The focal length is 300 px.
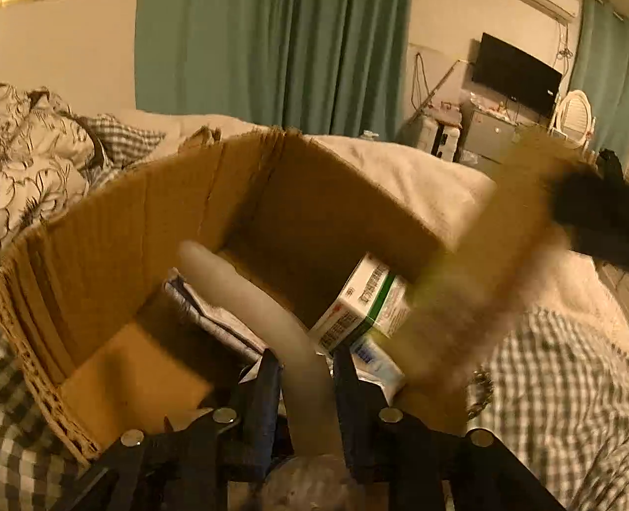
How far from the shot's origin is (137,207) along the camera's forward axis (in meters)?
0.161

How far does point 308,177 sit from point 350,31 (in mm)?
2302

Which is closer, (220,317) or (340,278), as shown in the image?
(220,317)

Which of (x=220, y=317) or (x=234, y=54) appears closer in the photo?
(x=220, y=317)

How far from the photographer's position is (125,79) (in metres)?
0.736

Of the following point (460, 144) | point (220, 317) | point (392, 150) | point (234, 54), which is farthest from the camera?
point (460, 144)

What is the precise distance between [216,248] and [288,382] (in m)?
0.225

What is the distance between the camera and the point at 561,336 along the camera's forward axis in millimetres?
301

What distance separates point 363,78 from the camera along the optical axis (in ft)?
6.687

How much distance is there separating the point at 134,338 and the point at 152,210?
11.4 cm

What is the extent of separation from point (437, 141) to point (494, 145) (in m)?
0.434

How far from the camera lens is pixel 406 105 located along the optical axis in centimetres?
206.7

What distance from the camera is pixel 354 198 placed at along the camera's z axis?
27.0 centimetres

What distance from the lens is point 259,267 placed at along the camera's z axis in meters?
0.327

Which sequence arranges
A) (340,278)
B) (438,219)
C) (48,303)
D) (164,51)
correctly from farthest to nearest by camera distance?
(164,51) > (438,219) > (340,278) > (48,303)

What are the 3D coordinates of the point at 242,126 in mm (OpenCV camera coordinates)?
(-181, -331, 712)

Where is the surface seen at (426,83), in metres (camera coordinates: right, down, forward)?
(0.850, -1.323, 1.932)

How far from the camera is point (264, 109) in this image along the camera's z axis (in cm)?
210.3

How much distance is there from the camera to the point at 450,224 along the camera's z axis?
1.600 ft

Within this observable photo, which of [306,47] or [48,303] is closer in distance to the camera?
[48,303]

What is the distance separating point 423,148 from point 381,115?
0.527 meters

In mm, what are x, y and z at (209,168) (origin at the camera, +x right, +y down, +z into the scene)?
(-77, -66, 209)

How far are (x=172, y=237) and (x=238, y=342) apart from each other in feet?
0.316
